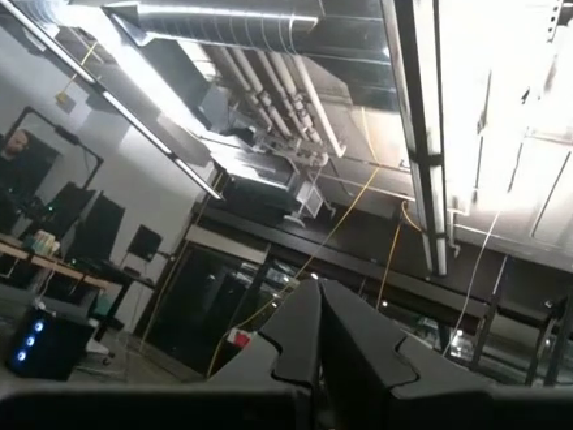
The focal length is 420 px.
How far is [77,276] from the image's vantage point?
11.322ft

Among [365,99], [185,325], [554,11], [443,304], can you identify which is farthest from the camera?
[185,325]

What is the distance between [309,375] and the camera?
0.06 m

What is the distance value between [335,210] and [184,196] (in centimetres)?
191.8

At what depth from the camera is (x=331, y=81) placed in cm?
345.4

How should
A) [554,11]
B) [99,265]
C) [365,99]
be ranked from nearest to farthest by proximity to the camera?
[554,11] < [365,99] < [99,265]

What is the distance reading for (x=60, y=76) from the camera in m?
4.37

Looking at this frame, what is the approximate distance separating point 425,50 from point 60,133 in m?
3.80

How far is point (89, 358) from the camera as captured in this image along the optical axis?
3818mm

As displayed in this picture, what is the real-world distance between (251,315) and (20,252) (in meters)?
2.56

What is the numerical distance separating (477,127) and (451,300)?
2.21 m

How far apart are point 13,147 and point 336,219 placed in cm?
353.2

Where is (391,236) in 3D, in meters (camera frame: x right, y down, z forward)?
(1.242, 0.255, 4.999)

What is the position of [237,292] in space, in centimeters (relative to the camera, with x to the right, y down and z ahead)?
(-58.8, 93.3, 507.4)

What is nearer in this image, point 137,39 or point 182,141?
point 137,39

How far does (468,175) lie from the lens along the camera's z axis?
11.801 ft

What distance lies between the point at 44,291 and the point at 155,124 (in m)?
2.11

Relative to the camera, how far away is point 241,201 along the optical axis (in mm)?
5671

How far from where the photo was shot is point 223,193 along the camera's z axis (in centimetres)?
564.0

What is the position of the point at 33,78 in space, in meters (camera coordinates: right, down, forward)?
(-2.538, -1.364, 4.211)

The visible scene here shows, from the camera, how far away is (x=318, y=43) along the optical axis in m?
2.61

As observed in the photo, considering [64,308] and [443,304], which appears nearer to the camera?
[64,308]

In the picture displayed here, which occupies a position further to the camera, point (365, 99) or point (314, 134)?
point (314, 134)
